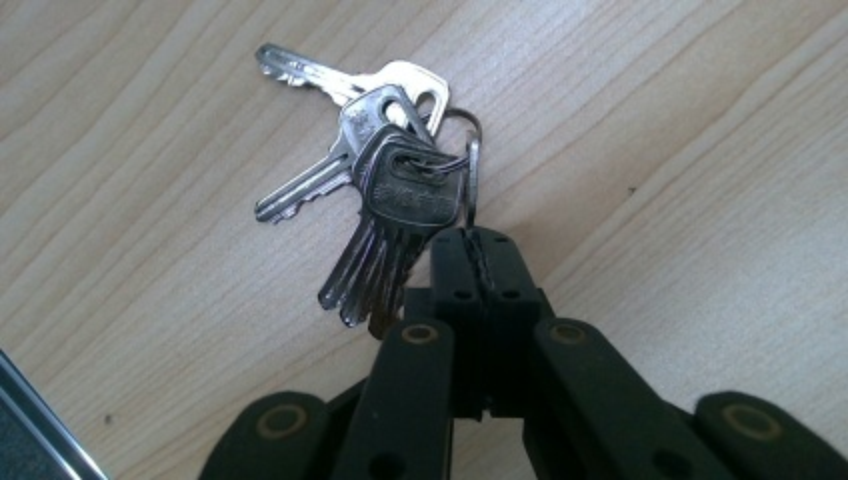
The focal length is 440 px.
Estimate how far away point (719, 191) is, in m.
0.111
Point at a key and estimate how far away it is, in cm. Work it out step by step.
Location: (285, 65)
Opposite edges: (260, 47), (446, 106)
Span in the image = √((446 − 260)² + (106 − 47)²) = 195 px
Physical span ≈ 5.3 cm
Depth = focal length × physical span / span in the image = 440 × 5.3 / 195 = 12.0 cm
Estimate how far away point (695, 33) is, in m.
0.109
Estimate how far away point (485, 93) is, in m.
0.114
